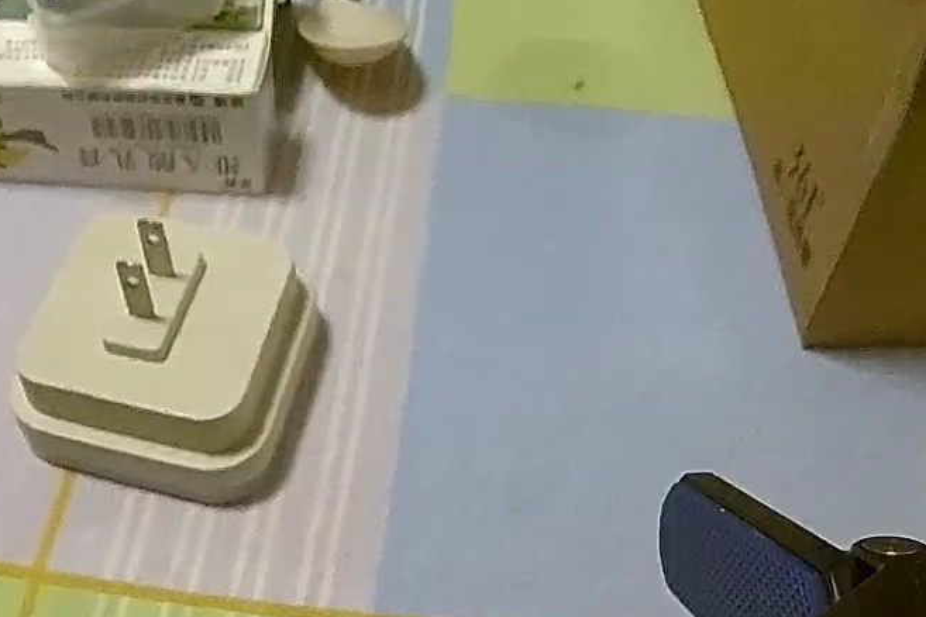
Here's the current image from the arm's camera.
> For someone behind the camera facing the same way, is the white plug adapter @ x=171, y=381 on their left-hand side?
yes
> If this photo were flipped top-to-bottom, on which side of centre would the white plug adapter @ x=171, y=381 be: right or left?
left
